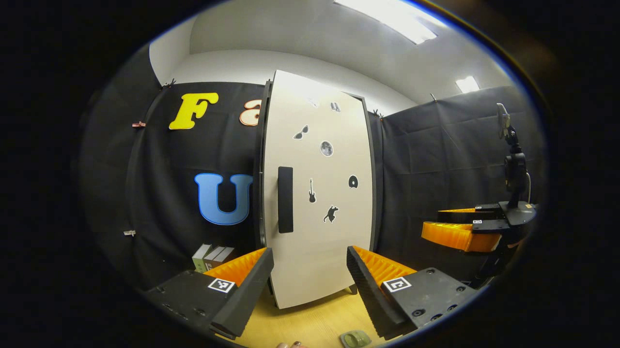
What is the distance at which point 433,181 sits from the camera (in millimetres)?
797

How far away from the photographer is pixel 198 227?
65.5cm

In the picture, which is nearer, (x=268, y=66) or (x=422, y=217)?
(x=422, y=217)

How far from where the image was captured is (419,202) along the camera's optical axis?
0.872 m

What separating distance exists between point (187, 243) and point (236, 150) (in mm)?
703

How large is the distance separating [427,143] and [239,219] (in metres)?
1.365

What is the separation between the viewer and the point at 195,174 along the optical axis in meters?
0.693

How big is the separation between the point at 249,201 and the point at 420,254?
47.71 inches

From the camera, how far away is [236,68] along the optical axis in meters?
0.895

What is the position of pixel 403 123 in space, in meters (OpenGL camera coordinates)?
(0.811, 0.501, -1.080)

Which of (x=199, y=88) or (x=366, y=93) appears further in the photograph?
(x=366, y=93)

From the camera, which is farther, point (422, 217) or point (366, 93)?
point (366, 93)

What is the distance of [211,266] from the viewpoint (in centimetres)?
36.6

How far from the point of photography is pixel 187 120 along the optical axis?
685 millimetres

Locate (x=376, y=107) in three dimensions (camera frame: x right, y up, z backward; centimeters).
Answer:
(74.6, 85.1, -142.6)

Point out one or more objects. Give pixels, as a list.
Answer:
- tall pale cabinet door (320, 203)
- dark vertical handle (286, 199)
- wooden table (310, 324)

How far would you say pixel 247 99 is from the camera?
0.893m

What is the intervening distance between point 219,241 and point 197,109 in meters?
0.929
